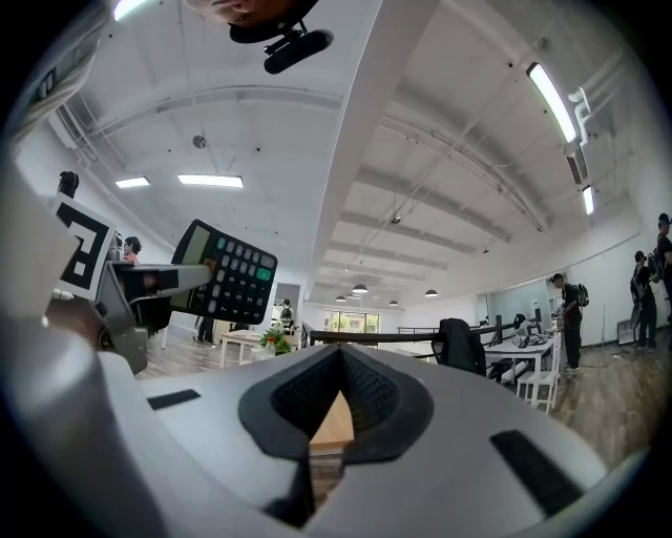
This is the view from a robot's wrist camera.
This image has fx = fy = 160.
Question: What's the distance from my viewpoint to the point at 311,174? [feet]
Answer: 9.4 ft

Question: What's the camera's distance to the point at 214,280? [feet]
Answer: 0.6 ft

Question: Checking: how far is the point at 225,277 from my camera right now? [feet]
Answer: 0.6 ft

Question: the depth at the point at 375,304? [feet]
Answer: 25.8 ft

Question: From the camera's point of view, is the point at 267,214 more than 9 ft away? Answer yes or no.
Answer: yes

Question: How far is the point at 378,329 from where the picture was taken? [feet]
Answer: 24.4 ft

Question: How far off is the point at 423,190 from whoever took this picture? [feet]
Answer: 9.4 ft

